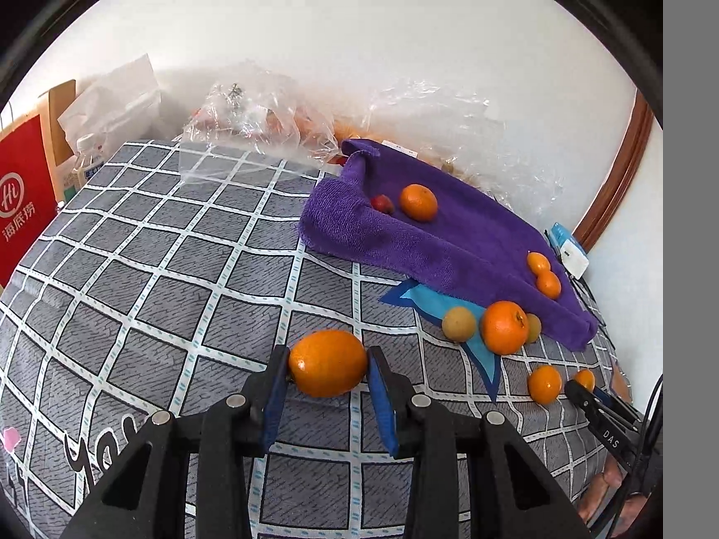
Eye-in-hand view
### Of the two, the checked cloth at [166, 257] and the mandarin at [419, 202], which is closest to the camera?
checked cloth

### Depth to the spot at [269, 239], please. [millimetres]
176

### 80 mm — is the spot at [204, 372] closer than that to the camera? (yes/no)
no

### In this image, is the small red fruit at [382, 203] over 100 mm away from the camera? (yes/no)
yes

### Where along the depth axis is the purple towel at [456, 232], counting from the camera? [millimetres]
259

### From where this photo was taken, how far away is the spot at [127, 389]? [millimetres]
85

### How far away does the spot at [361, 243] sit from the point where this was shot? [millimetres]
173

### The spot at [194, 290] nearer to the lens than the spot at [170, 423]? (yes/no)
no

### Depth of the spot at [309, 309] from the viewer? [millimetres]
143

